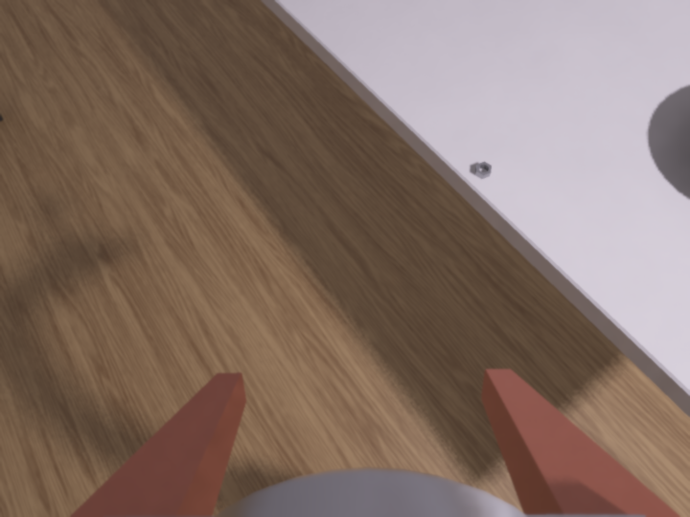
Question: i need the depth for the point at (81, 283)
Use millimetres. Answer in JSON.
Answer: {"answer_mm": 1317}

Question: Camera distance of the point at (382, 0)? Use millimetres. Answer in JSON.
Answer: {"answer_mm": 458}

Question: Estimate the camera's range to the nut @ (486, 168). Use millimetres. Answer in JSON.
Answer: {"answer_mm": 370}

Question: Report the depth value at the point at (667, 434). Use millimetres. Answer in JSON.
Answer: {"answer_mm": 983}

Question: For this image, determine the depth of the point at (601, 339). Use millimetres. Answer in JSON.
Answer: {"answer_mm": 1072}

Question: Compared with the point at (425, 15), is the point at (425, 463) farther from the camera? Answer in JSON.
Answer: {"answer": true}

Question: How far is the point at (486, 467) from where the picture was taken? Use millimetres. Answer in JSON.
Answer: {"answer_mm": 1006}

